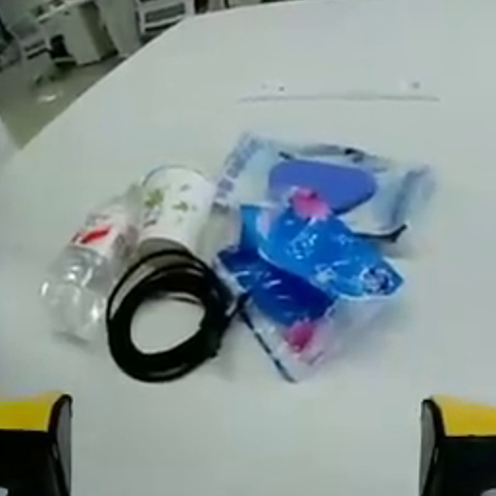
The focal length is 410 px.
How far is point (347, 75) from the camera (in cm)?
57.2
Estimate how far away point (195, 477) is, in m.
0.225
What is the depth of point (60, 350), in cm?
33.0
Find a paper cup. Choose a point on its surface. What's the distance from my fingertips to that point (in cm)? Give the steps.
Where the fingertips would meet: at (277, 389), depth ≈ 12.8 cm
Paper cup: at (177, 197), depth ≈ 35.1 cm
Forward = object depth - fingertip depth = 35.1 - 12.8 = 22.3 cm
Right of the fingertips ≈ -6.8 cm
Down from the fingertips ≈ -7.9 cm
Straight-line distance = √(forward² + right² + down²) = √(22.3² + (-6.8)² + (-7.9)²) = 24.6 cm
